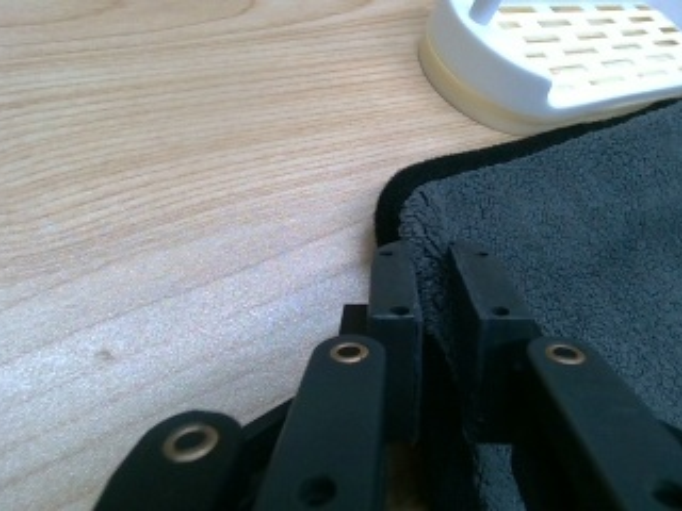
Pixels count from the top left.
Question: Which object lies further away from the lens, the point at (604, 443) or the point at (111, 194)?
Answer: The point at (111, 194).

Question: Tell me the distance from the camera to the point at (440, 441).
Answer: 8.2 cm.

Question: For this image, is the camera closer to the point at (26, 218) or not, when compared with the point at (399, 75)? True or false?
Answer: True.

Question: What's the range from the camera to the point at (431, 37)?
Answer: 16.0 cm.

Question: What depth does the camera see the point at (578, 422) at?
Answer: 5.3 cm.

